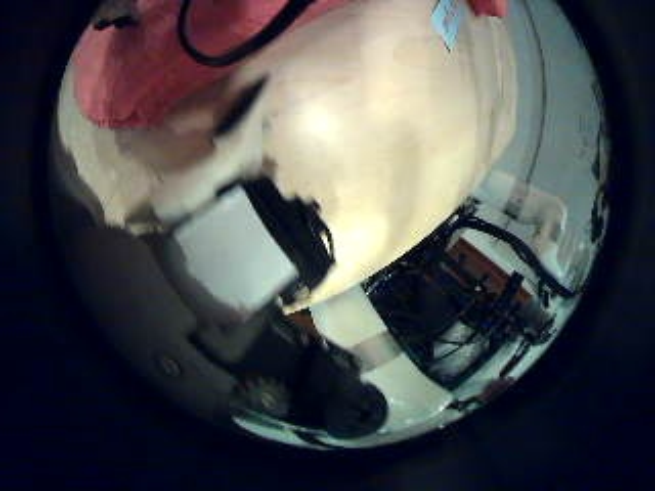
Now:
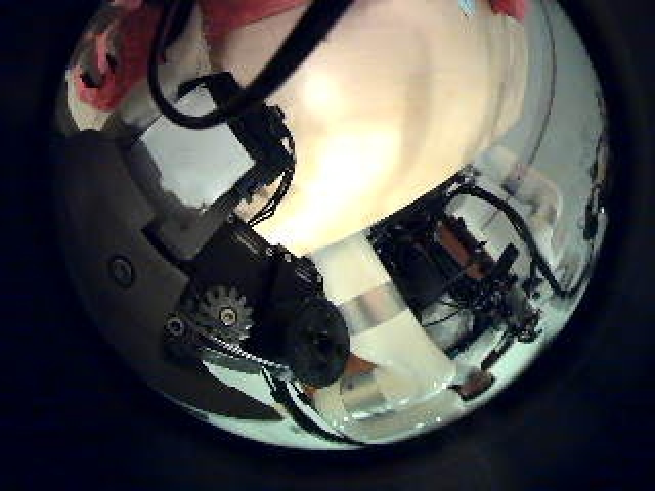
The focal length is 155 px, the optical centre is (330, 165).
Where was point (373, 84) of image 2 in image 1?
[346, 173]
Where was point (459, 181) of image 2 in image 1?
[459, 213]
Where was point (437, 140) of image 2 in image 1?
[426, 194]
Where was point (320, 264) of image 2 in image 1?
[321, 315]
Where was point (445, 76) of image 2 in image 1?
[428, 135]
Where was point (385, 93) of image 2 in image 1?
[361, 176]
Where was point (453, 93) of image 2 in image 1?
[439, 146]
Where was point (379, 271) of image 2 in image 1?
[378, 319]
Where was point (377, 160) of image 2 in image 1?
[362, 231]
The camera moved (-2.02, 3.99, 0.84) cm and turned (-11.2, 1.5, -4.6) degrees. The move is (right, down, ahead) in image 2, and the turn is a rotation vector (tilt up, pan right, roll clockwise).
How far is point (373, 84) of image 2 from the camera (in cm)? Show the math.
In image 1: (346, 173)
Lens distortion: too large to triangulate
Depth by eye ≈ 9.5 cm
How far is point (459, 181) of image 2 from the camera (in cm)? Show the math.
In image 1: (459, 213)
Lens distortion: too large to triangulate
Depth by eye ≈ 36.7 cm
